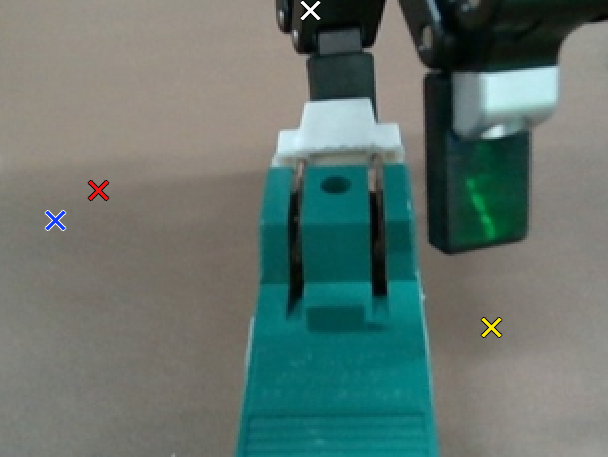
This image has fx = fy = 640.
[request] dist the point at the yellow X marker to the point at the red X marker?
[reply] They're about 0.170 m apart.
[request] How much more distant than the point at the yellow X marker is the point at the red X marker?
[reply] About 0.079 m.
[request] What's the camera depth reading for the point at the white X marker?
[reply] Depth: 0.202 m.
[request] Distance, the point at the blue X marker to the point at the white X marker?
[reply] 0.131 m
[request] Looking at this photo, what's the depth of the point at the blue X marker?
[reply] It's about 0.257 m away.
